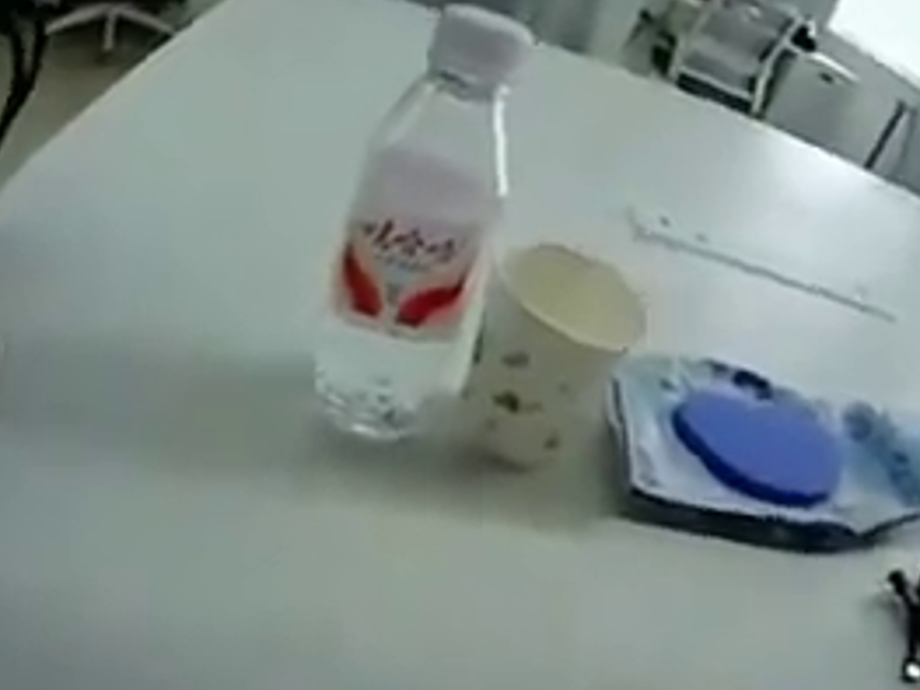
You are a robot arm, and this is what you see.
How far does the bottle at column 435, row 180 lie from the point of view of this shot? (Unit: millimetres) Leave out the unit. 234
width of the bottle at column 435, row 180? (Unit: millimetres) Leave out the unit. 47
